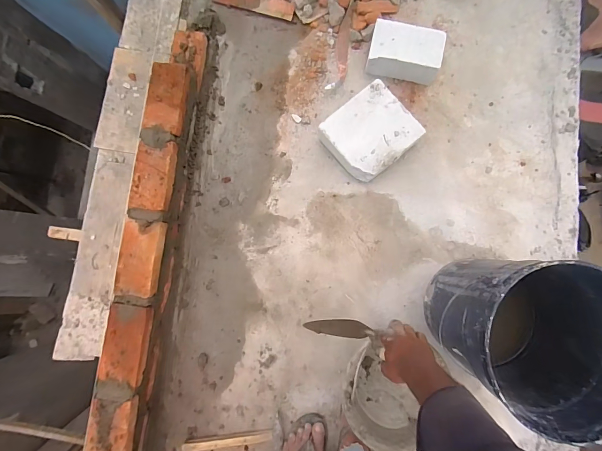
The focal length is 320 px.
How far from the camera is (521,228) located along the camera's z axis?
89.3 cm

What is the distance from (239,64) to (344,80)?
324mm

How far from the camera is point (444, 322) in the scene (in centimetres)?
72.6

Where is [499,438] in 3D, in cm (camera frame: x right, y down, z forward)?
(21.3, 22.6, 34.7)

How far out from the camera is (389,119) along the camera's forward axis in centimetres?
83.5

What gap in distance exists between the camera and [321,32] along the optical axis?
0.951 metres

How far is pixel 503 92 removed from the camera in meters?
0.921

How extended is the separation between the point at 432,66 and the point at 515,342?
74.0 cm

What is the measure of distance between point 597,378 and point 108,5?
114.74 inches

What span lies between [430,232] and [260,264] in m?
0.495

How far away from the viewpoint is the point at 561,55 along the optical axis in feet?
2.941

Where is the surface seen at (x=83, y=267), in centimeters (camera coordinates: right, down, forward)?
(-90.7, 16.9, 144.4)

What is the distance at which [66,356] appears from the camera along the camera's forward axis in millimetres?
1438

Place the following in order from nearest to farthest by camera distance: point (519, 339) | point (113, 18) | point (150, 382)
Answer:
point (519, 339)
point (150, 382)
point (113, 18)

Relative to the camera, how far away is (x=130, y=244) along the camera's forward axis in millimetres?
823

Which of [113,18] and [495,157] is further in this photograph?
[113,18]

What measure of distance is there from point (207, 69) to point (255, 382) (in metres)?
0.900

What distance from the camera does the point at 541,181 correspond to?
0.889 m

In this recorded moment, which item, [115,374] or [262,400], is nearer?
[115,374]

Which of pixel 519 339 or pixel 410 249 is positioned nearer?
pixel 519 339

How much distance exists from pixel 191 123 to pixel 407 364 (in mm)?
802

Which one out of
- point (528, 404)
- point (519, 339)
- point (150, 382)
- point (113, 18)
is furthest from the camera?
point (113, 18)

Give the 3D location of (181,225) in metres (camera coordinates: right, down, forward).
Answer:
(-0.328, -0.004, 0.926)
